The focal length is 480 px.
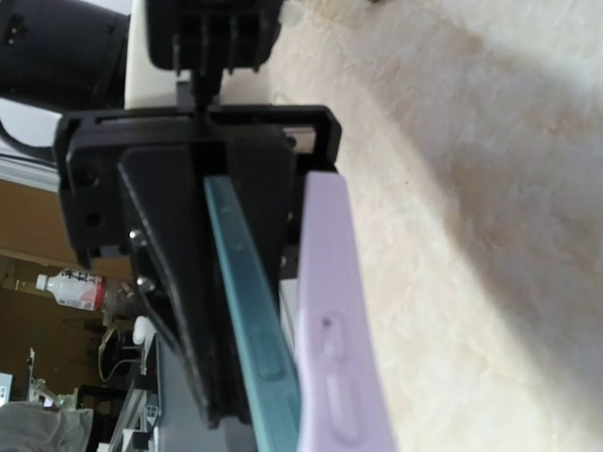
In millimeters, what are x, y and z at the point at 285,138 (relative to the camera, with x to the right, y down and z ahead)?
(-4, -28, 152)

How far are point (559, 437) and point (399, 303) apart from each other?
11.2cm

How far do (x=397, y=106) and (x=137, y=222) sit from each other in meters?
0.21

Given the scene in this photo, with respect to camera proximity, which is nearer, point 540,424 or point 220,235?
point 220,235

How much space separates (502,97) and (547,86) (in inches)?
1.03

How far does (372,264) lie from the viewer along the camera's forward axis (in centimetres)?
27.8

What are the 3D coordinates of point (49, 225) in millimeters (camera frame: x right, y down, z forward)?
(-829, -2, 1504)

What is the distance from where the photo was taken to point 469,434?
0.18m

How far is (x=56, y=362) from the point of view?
448.6 centimetres

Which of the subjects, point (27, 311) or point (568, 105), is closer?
point (568, 105)

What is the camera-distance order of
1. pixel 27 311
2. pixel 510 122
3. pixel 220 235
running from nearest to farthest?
1. pixel 220 235
2. pixel 510 122
3. pixel 27 311

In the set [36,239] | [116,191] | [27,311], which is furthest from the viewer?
[27,311]

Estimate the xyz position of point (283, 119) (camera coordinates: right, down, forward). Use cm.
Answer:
(-0.5, -3.8, 17.0)

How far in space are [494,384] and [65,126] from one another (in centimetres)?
18.6

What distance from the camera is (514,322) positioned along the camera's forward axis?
17.8 cm

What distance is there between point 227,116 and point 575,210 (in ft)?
0.43

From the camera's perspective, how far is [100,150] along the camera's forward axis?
0.456 feet

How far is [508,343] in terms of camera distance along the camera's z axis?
0.585ft

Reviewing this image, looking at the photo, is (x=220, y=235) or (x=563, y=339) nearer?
(x=220, y=235)

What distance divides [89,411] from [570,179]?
7.745ft

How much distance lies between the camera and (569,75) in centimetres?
17.6

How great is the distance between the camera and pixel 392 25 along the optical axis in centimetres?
31.7

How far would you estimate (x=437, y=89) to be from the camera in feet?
0.84
